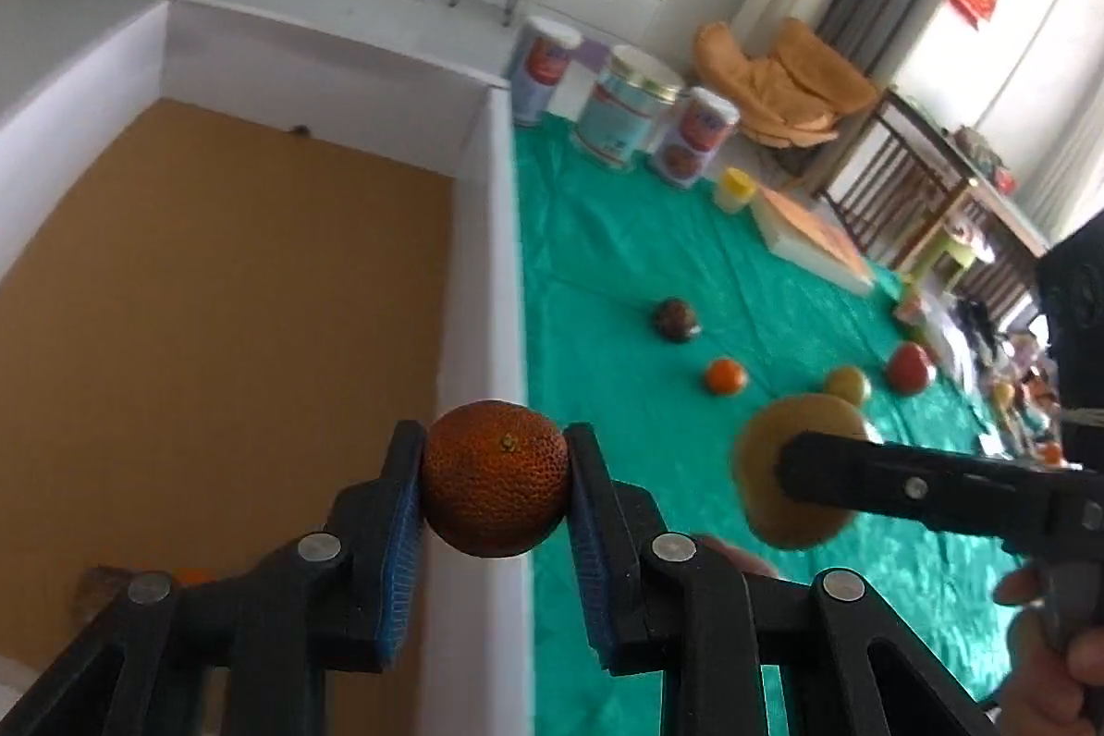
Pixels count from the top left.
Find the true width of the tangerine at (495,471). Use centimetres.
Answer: 2.9 centimetres
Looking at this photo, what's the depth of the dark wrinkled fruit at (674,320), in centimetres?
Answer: 46.9 centimetres
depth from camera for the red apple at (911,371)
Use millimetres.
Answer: 557 millimetres
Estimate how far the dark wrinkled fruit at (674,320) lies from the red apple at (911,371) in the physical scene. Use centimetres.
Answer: 37.6 centimetres
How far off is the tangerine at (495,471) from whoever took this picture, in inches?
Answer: 4.1 inches
